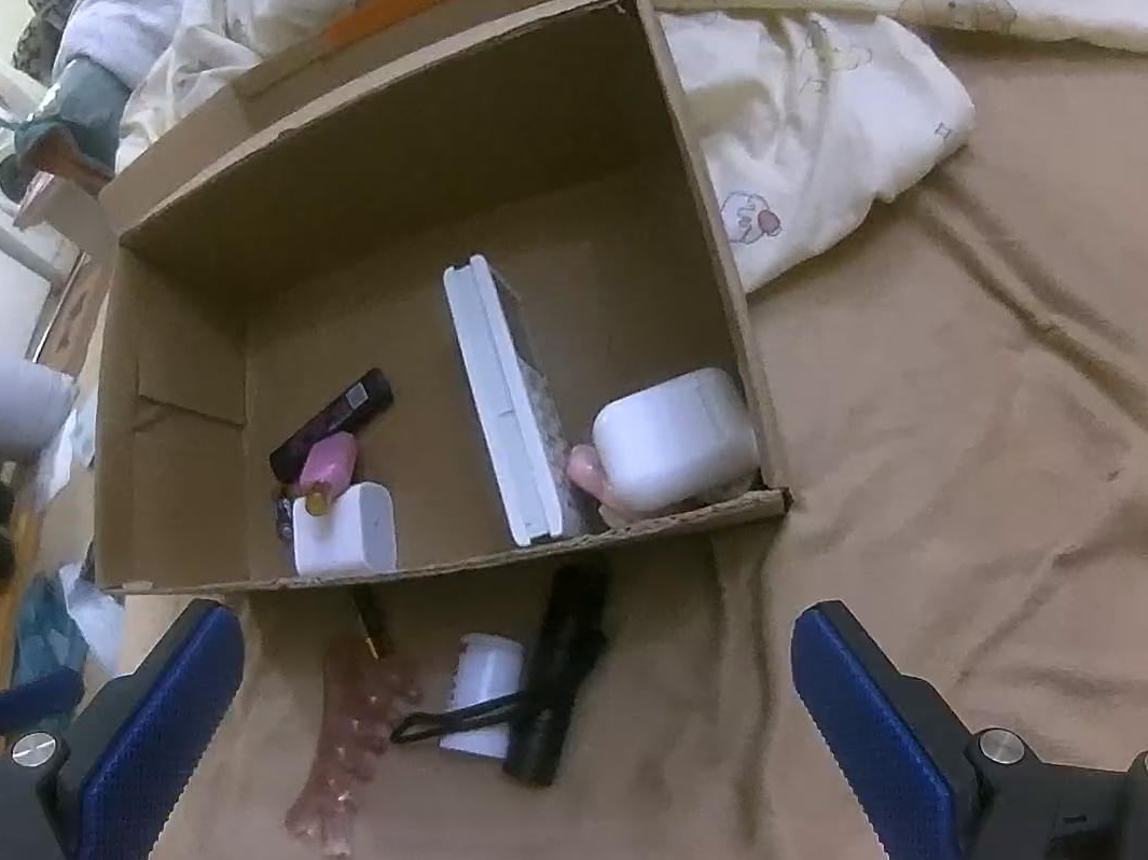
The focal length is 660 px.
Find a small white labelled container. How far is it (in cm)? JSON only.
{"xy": [357, 536], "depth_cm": 28.6}
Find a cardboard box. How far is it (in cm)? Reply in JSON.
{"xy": [501, 107], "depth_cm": 25.5}
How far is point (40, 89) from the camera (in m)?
2.24
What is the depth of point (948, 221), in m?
0.24
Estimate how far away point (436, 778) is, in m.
0.24
